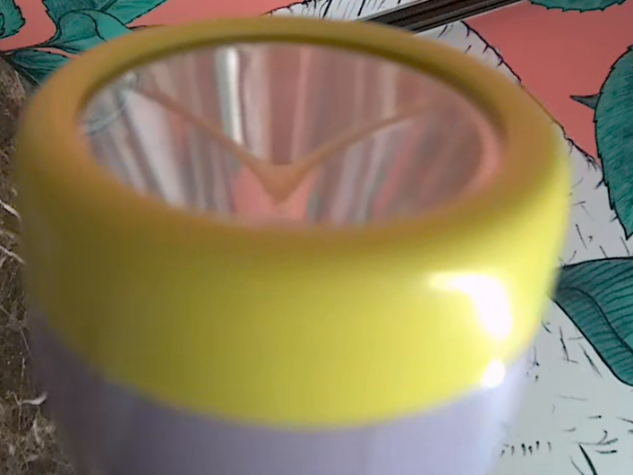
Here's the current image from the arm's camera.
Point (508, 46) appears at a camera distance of 844mm.
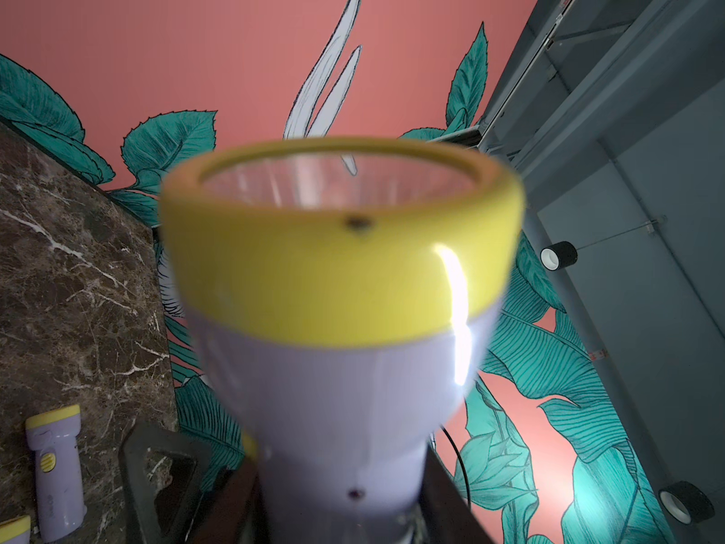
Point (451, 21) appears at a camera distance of 588mm.
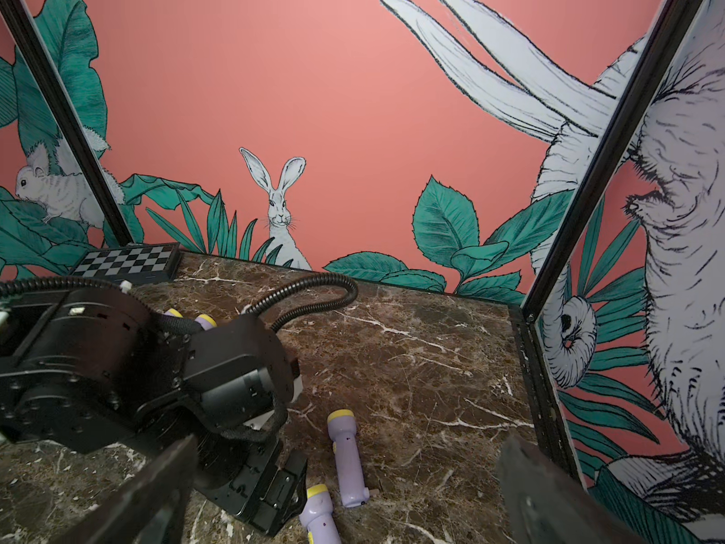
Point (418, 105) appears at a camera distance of 618mm.
